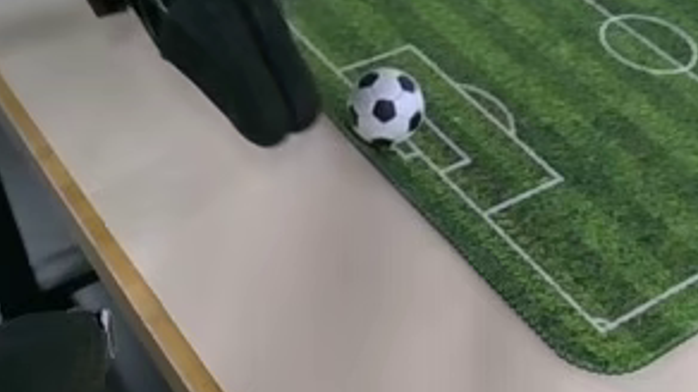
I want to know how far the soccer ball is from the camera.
28.5 centimetres.
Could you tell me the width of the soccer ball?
2.2 centimetres.
